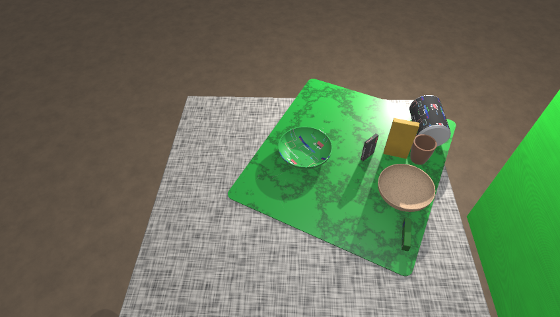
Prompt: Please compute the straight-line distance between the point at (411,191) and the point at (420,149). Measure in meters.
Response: roughly 0.093 m

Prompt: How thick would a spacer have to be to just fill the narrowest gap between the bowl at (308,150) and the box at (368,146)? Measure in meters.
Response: roughly 0.068 m

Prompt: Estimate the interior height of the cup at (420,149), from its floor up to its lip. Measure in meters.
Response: roughly 0.051 m

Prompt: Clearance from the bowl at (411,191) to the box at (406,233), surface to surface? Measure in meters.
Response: roughly 0.012 m

